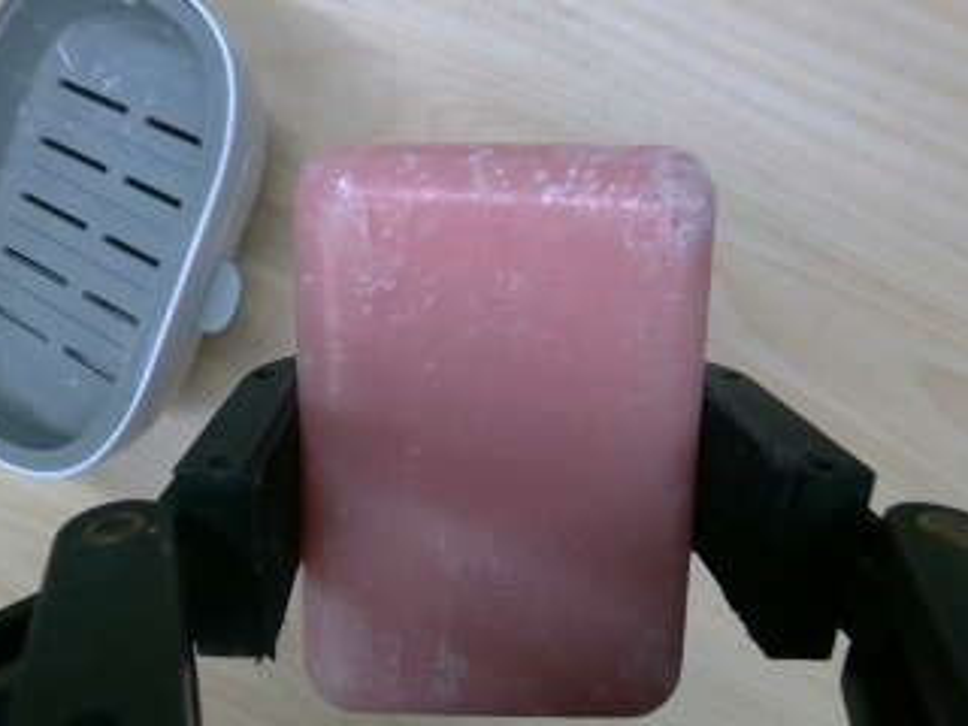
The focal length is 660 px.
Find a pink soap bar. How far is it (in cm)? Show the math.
Position in the image: (506, 261)
Edge pixels: (304, 431), (697, 431)
Size in pixels = 697 - 304 = 393 px
True size ≈ 4.9 cm
Distance from the camera = focal length × true size / size in pixels = 660 × 4.9 / 393 = 8.2 cm
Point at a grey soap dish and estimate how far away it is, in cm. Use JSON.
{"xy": [65, 158], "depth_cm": 18.0}
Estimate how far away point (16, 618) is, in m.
0.063
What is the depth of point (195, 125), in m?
0.168
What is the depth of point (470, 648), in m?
0.085
